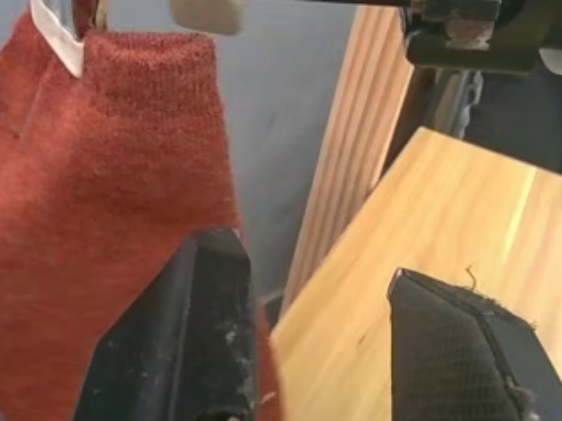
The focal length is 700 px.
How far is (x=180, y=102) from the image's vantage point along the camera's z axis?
12.8 cm

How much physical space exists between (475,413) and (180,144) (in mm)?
77

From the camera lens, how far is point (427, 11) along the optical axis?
129mm

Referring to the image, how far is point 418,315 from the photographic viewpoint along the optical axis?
0.093m

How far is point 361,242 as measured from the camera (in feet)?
1.418

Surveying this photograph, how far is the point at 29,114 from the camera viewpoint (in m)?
0.145

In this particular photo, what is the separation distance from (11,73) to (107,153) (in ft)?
0.137

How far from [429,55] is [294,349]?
0.763 ft

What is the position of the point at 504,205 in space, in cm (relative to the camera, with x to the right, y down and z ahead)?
(16.6, -0.4, 52.2)

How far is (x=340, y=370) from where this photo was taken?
0.333 meters

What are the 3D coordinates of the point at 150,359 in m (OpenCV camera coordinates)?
(-0.013, 0.015, 0.067)

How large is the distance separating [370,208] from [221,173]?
1.110ft

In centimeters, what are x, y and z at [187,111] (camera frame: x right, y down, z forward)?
(-1.7, -1.8, 12.9)

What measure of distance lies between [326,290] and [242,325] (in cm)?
31.4

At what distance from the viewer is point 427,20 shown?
132mm

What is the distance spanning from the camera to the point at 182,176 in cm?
13.2

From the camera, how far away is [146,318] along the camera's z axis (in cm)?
7.4

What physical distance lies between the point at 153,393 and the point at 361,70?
0.412m
